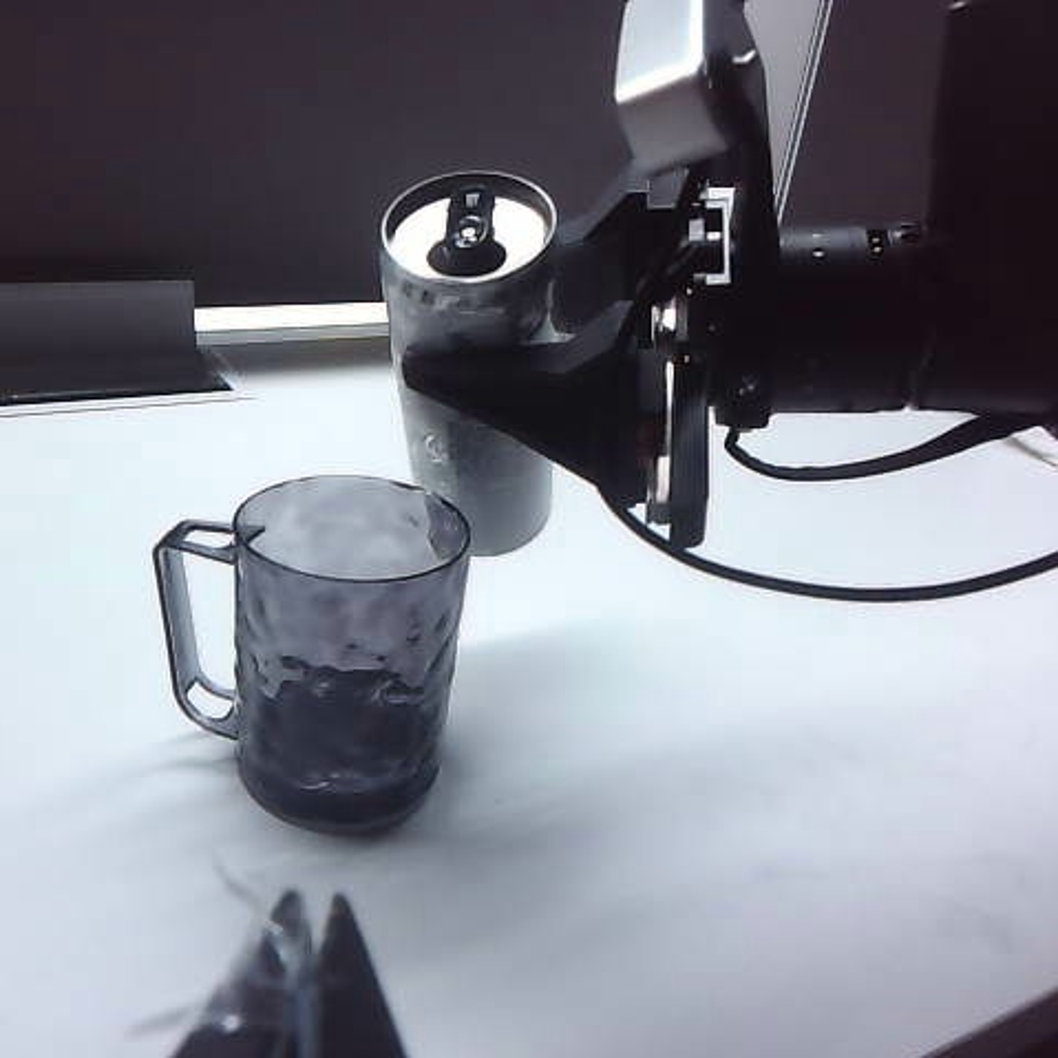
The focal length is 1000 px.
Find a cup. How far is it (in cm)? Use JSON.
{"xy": [339, 650], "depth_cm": 30.0}
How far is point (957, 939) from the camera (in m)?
0.315
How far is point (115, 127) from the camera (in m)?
0.690
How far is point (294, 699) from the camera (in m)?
0.313
